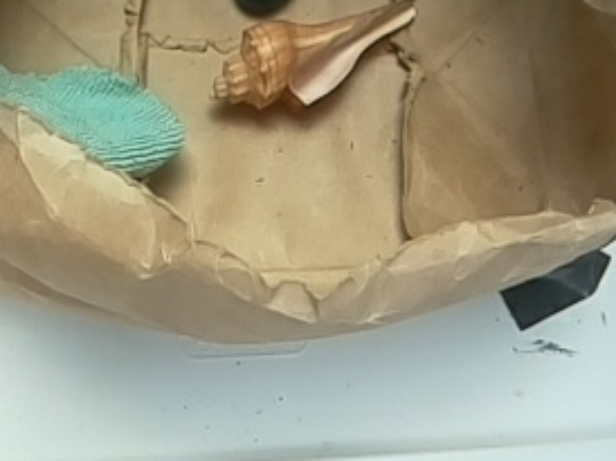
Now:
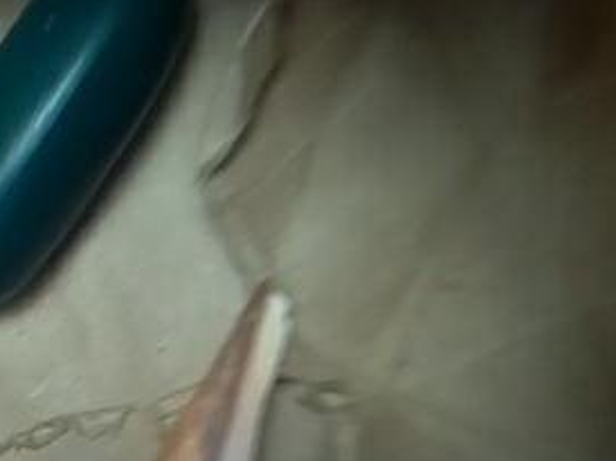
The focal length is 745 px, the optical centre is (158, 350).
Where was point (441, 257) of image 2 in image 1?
[480, 26]
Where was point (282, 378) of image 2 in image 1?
[394, 43]
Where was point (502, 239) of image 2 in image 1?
[509, 28]
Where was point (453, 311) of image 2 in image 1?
[478, 51]
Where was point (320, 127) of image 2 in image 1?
out of view
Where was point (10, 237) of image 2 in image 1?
out of view
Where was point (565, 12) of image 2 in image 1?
out of view
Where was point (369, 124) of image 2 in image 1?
out of view
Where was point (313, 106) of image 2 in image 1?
out of view
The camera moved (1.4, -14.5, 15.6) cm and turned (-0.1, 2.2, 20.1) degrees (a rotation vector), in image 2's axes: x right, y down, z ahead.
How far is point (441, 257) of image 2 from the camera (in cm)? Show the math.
In image 1: (480, 26)
Lens distortion: too large to triangulate
Depth ≈ 13.2 cm
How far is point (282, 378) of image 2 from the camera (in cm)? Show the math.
In image 1: (394, 43)
Lens distortion: small
Without the rotation = (394, 43) rotated by (0.1, -2.2, -20.1) degrees = (245, -13)
Parallax in y = -13 − 378 = -391 px
Pixels from centre = -13 − 350 = -363 px
Depth = (focal length × move down − pixels from centre × move ahead) / parallax = (745 × (-14.5) − (-363) × 15.6) / (-391) = (-10802.5 − (-5662.8)) / (-391) = -5139.7 / (-391) = 13.1 cm
